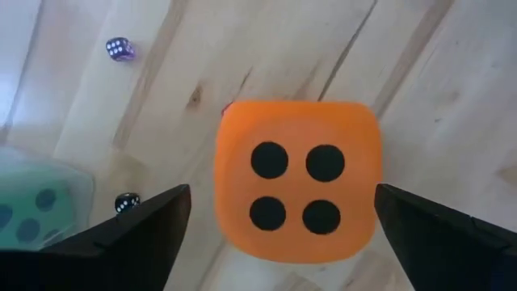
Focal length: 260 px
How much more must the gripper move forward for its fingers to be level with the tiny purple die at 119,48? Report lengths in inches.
~4.1 in.
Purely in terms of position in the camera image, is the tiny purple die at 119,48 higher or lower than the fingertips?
Higher.
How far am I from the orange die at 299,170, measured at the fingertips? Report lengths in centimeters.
~1.4 cm.
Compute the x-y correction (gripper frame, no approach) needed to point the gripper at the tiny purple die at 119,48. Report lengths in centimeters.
11.3 cm left, 5.9 cm up.
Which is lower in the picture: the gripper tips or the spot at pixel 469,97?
The gripper tips.
